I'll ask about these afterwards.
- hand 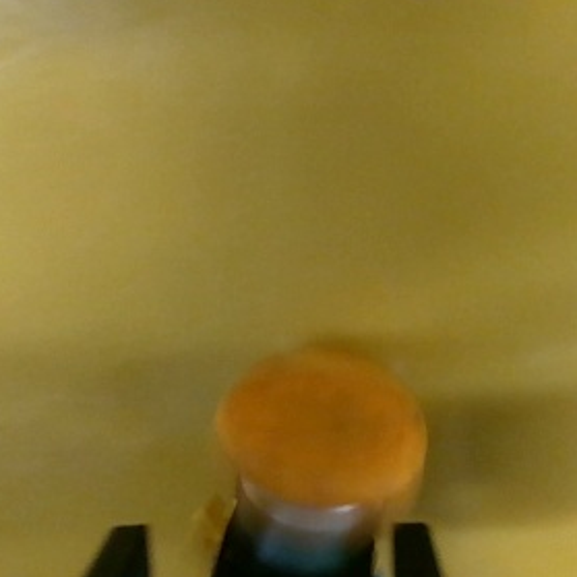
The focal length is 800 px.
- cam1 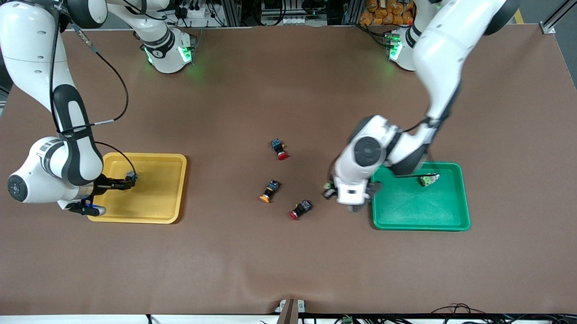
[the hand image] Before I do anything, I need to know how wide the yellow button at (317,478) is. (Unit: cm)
4.0
